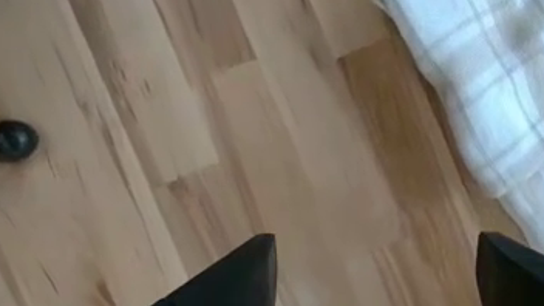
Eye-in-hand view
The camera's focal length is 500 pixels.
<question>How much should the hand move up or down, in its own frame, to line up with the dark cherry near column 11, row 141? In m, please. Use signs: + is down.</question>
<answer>0.024</answer>
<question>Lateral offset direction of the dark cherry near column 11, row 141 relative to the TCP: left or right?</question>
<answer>left</answer>
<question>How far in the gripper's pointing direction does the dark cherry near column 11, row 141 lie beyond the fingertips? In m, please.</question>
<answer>0.159</answer>
